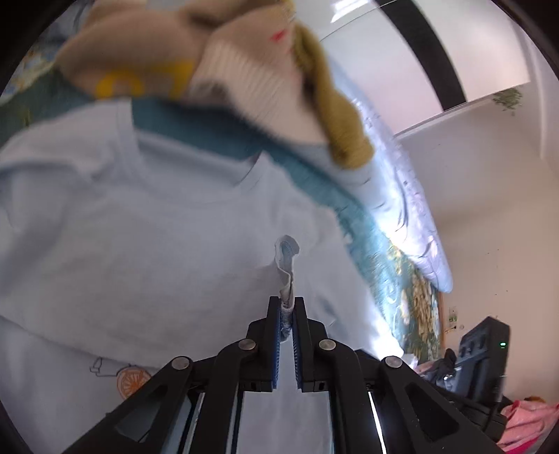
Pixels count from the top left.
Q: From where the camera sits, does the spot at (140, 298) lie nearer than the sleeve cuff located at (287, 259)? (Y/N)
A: Y
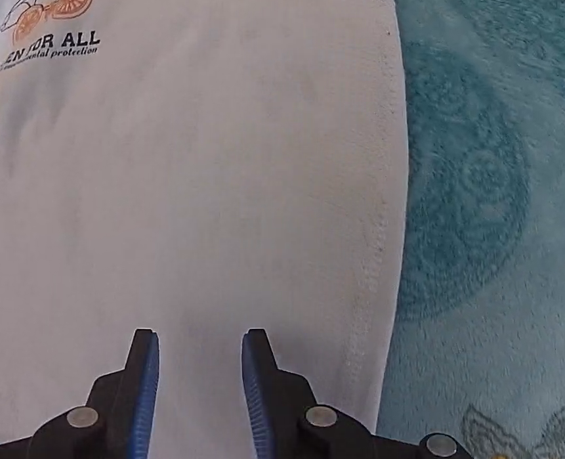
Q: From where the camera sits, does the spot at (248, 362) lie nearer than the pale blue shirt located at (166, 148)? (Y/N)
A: Y
